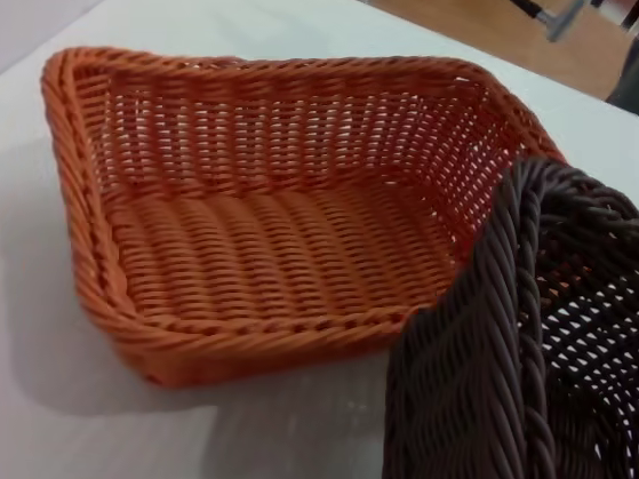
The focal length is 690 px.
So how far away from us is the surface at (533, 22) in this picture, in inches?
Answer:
102.9
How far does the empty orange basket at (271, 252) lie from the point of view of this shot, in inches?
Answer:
19.7
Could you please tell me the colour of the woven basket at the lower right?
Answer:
Dark brown
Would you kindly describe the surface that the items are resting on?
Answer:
They are resting on a smooth white surface, like a tabletop.
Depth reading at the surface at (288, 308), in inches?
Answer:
18.3
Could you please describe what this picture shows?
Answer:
The picture shows an empty orange woven basket on a white surface, with a dark brown woven basket partly in view at the lower right.
